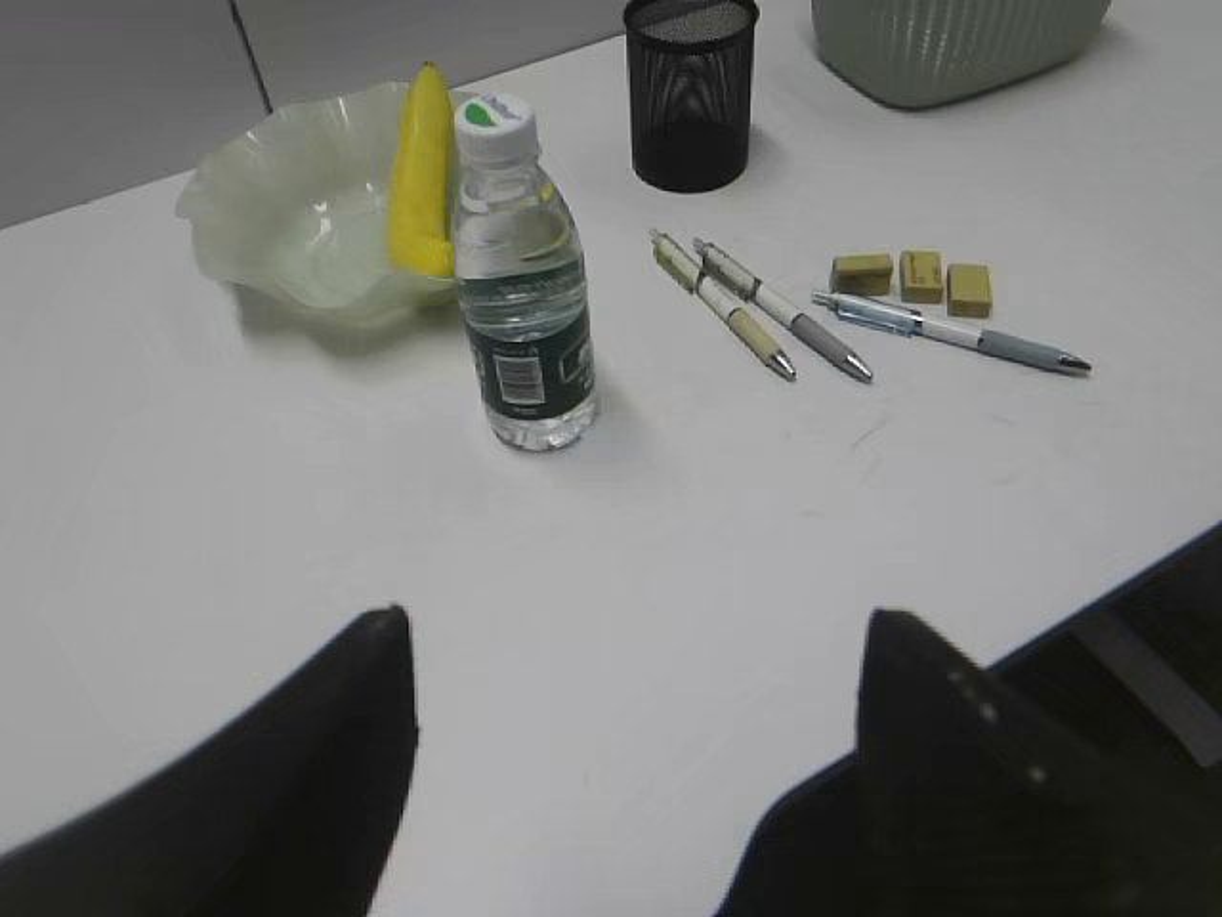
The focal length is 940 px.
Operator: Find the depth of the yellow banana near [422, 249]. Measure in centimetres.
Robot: That's 52.1 cm.
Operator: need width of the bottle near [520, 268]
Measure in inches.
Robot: It measures about 2.1 in.
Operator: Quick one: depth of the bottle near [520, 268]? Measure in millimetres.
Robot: Maybe 392 mm.
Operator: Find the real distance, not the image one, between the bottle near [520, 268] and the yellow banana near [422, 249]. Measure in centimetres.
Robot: Around 14.8 cm, point to point.
